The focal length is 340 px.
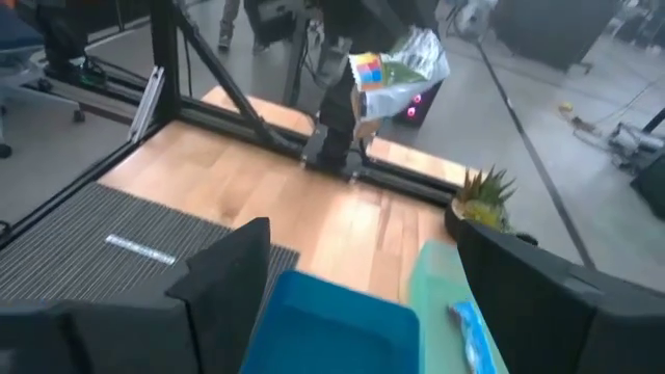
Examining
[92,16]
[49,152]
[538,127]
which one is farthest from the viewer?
[538,127]

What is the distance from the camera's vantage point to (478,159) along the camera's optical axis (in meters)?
2.622

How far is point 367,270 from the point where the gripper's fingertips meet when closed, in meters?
0.449

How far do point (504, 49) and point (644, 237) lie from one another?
2983 mm

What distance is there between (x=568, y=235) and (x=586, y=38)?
3.253m

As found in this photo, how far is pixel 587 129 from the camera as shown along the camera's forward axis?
11.904ft

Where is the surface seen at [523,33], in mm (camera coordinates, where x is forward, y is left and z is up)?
(4264, -2446, 1931)

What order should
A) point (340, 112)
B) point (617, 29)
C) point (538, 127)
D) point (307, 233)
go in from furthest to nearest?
point (617, 29) > point (538, 127) > point (340, 112) > point (307, 233)

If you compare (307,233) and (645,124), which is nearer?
(307,233)

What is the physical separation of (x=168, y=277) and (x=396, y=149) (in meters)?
0.778

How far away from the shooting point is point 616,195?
270.6cm

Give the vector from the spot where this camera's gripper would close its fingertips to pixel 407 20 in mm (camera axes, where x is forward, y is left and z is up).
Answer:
(115, -40, 129)

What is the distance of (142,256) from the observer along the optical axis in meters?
0.467

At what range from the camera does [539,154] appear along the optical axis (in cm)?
293.8

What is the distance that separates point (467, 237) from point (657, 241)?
321.0cm

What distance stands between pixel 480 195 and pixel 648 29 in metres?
5.090

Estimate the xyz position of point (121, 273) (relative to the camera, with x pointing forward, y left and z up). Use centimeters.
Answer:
(44.0, 27.8, -11.7)

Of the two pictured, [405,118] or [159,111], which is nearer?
[159,111]

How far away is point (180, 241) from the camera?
0.498 metres

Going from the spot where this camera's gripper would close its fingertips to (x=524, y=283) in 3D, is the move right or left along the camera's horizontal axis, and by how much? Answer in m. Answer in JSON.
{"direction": "right", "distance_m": 0.033}

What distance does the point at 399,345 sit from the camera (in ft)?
1.447

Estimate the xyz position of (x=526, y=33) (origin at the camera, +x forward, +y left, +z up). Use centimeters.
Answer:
(425.6, -248.2, 192.8)

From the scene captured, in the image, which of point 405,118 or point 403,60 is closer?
point 403,60

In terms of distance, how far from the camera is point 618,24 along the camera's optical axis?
3979 mm

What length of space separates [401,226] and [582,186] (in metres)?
2.800

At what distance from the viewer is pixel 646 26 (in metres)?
3.903

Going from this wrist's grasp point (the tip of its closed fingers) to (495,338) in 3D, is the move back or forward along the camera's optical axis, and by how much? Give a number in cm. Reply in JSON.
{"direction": "back", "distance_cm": 2.2}
